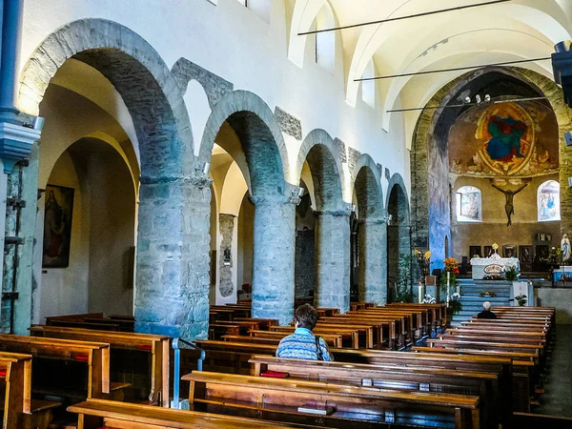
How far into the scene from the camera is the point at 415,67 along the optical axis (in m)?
18.3

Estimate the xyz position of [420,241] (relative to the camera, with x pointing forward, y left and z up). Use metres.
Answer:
(21.56, -5.07, -1.02)

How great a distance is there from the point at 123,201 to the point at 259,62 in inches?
218

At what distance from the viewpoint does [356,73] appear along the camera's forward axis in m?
15.2

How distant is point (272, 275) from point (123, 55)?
549 cm

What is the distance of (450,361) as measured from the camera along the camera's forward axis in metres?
5.49

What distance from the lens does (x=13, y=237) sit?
18.5 ft

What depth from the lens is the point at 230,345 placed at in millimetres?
6574

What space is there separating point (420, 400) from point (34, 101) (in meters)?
4.61

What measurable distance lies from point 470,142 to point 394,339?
21.6m

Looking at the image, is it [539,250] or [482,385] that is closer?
[482,385]

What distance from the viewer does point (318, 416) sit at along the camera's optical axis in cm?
379

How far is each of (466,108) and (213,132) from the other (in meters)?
19.2

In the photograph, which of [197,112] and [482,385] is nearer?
[482,385]

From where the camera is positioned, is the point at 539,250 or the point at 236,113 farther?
the point at 539,250

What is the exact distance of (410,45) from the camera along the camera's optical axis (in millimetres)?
16797

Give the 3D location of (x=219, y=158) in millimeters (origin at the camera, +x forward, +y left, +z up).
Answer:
(16203, 1870, 1574)

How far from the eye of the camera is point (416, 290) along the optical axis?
20.8m

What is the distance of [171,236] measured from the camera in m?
8.12

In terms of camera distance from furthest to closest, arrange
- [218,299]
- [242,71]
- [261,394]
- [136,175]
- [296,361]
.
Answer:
[218,299] → [136,175] → [242,71] → [296,361] → [261,394]

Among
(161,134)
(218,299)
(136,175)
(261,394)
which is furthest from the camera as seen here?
(218,299)

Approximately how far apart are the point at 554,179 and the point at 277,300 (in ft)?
73.4

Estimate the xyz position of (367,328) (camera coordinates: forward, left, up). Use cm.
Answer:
(878, -125, -174)
